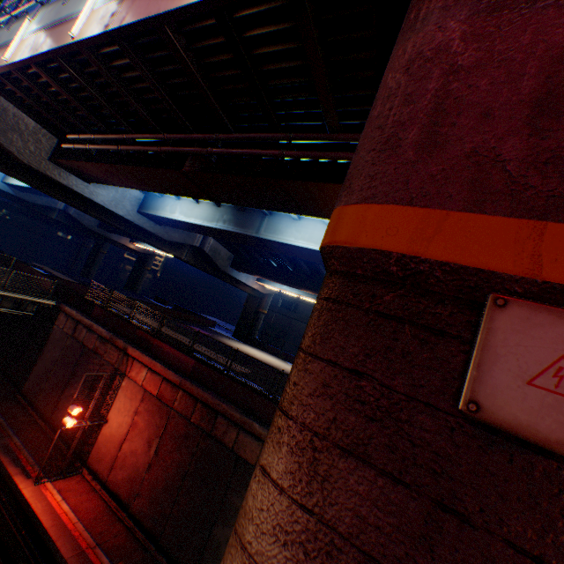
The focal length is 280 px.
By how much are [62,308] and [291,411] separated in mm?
22369

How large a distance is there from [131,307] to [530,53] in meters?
32.6

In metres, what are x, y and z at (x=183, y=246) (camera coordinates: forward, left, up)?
(25.38, 8.84, 3.21)

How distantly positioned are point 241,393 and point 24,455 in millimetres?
11305

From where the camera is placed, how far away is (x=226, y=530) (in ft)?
34.4

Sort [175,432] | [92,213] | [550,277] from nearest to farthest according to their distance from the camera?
[550,277]
[175,432]
[92,213]

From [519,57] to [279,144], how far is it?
7.14 meters

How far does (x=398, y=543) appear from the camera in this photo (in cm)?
137

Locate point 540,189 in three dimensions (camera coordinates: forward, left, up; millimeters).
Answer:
(1507, -1382, 492)

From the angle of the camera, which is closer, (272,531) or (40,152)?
(272,531)

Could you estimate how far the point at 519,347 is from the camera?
126 cm

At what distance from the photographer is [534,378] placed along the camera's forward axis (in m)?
1.21

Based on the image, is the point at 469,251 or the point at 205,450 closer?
the point at 469,251

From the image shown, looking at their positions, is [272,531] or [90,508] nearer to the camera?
[272,531]

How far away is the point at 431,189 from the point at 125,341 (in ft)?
55.8

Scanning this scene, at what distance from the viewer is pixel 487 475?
4.31 ft

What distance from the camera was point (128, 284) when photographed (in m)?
50.4

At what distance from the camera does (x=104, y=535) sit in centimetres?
1116

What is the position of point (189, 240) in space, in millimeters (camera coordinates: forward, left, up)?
(23984, 7832, 3560)

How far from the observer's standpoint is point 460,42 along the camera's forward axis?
197cm

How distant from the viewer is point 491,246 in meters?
1.53

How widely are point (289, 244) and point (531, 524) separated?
12797 millimetres

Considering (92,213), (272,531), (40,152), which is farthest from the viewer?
(92,213)
